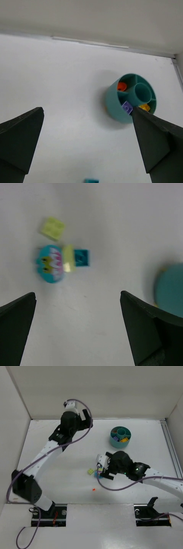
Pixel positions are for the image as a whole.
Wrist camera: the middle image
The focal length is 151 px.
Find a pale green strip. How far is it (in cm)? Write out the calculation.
Location: (67, 258)
Edges: (67, 245), (70, 272)
Size in pixels = √((70 − 67)² + (272 − 245)²) = 27 px
Actual size ≈ 4.6 cm
Depth = focal length × actual size ÷ size in pixels = 151 × 4.6 ÷ 27 = 25.7 cm
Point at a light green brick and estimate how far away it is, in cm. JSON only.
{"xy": [52, 228], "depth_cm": 25.9}
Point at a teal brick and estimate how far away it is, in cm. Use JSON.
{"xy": [81, 257], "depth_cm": 28.1}
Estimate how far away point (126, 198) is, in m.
0.33
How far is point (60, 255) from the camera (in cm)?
25.3
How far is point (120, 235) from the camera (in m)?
0.33
